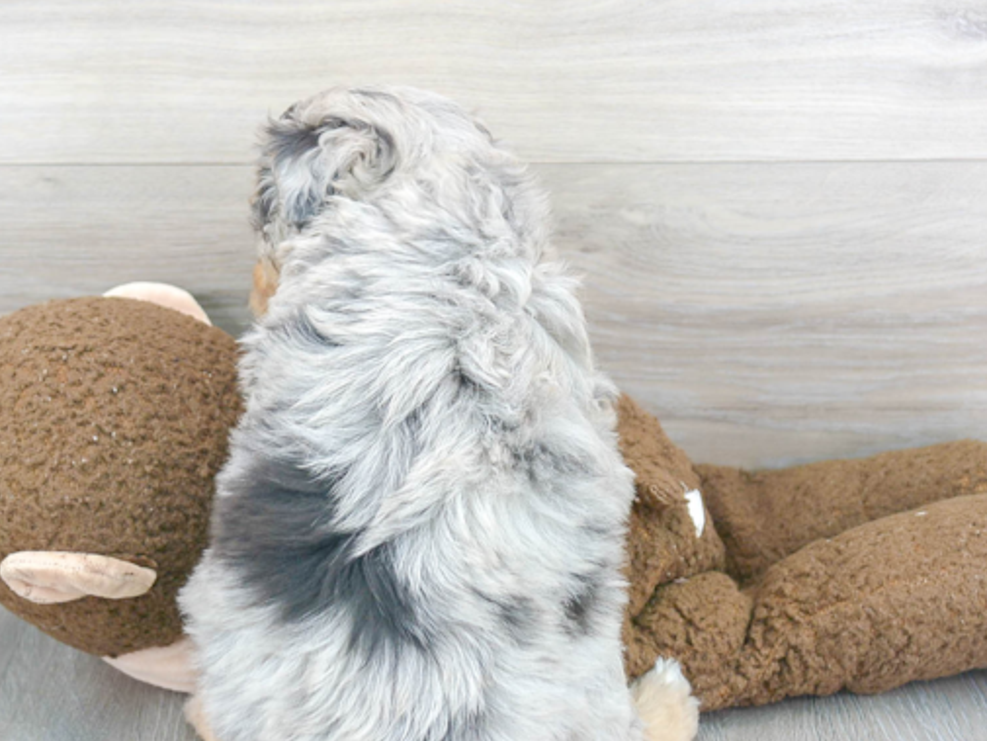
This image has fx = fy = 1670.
What depth would a depth sensor at the camera report for the fluffy puppy near x=421, y=511? No need to be exact.

502 mm

how far away is the plush toy head near x=83, y=462 from the camera in this shot
No need to be exact.

549 mm

Along the viewing direction, how far away is the brown stuffed animal near x=710, y=548? No need to be exact.

634 mm

Can you tell if the point at x=122, y=208 is more than 290 mm away from the camera?

Yes

